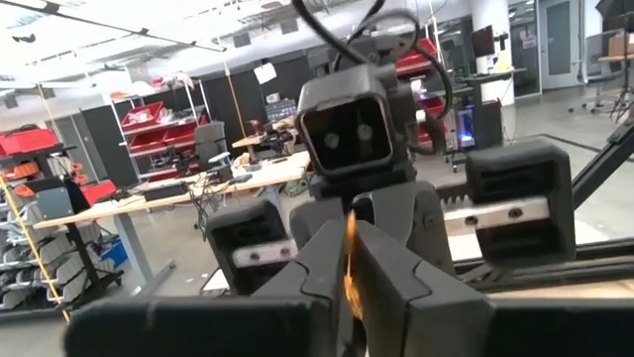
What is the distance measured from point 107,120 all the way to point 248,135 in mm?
2023

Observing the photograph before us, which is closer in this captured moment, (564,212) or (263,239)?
(564,212)

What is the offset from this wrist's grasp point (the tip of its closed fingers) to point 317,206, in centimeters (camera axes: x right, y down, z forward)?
(-1.1, -0.6, 5.2)

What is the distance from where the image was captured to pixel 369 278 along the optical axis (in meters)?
0.084

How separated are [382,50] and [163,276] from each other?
9.604 feet

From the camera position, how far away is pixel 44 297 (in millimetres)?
2345

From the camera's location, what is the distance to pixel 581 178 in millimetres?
420

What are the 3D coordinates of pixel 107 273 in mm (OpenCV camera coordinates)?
(-1752, 758, 2622)

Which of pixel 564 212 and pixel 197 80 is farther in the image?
pixel 197 80

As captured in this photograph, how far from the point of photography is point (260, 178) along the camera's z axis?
1.903 meters

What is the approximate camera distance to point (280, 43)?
4680 millimetres

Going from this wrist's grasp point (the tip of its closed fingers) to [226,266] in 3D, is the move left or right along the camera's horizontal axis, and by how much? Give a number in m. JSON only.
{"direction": "left", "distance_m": 0.065}

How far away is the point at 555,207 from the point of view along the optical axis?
0.148 m

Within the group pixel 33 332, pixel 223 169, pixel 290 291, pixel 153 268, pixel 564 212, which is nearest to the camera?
pixel 290 291

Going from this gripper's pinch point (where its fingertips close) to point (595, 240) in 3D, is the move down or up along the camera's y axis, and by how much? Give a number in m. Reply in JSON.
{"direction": "down", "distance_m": 0.079}

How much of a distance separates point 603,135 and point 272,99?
4.080 meters

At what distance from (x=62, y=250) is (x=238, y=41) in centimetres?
350.0

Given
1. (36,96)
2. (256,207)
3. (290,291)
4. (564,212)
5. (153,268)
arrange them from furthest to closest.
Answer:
1. (36,96)
2. (153,268)
3. (256,207)
4. (564,212)
5. (290,291)

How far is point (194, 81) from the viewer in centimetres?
449.8

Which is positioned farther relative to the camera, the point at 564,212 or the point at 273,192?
the point at 273,192

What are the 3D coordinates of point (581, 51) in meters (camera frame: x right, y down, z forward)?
(3.887, -1.928, 4.700)

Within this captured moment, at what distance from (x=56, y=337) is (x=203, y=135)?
7.068 ft

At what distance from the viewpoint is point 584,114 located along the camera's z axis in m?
4.455

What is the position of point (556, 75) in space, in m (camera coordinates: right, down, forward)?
(3.607, -1.607, 4.835)

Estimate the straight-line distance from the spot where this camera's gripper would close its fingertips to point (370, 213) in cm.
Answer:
4.8

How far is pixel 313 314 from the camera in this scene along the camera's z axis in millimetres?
40

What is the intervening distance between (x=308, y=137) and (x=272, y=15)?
16.701 feet
